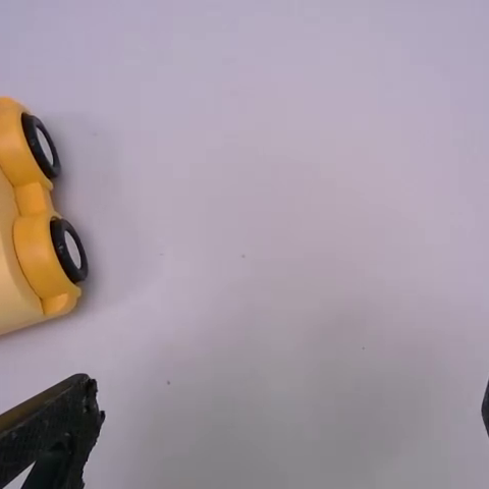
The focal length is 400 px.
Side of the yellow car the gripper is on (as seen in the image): right
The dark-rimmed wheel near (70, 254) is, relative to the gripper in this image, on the left.
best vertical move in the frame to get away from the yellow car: down
